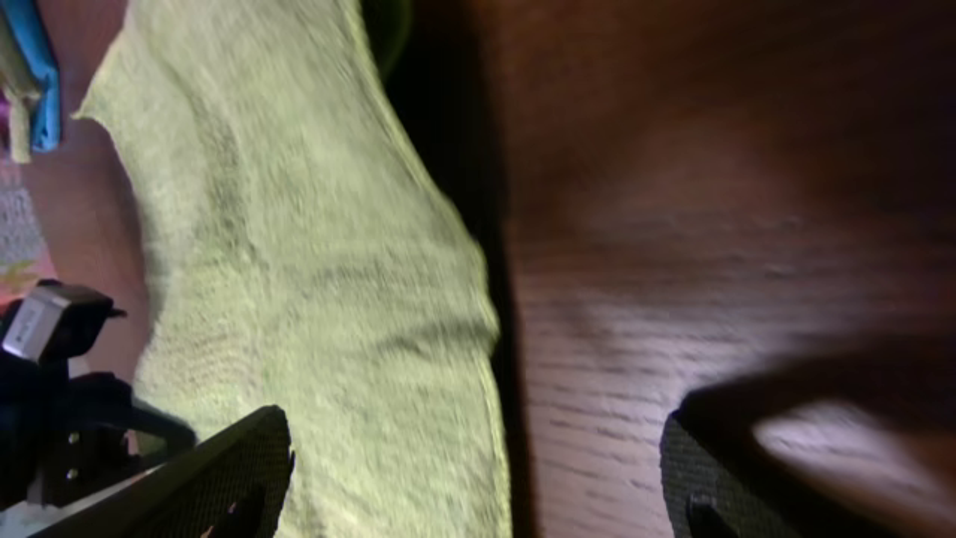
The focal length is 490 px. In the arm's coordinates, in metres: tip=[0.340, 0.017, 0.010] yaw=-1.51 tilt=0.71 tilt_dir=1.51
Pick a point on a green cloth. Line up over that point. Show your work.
Green cloth: pixel (323, 314)
Going straight down, the gripper lands at: (545, 387)
Gap right in the image: about -0.084 m
Gap up in the image: about -0.006 m, after correcting for the viewing angle (in raw pixels, the point is above the landing spot)
Image right, in the arm's axes = (cos(yaw), sin(yaw)) = (cos(-1.51), sin(-1.51)) = (0.061, -0.998)
Image up, in the arm's axes = (-sin(yaw), cos(yaw)) = (0.998, 0.061)
Move = gap right * image right + gap up * image up = -0.084 * (0.061, -0.998) + (-0.006) * (0.998, 0.061) = (-0.011, 0.083) m
Target = tip + move = (0.340, 0.017) + (-0.011, 0.083) = (0.329, 0.100) m
Distance to move = sqrt((-0.011)^2 + 0.083^2) = 0.084 m
Lined up before the move (within 0.02 m)? 0.084 >= 0.02, so no
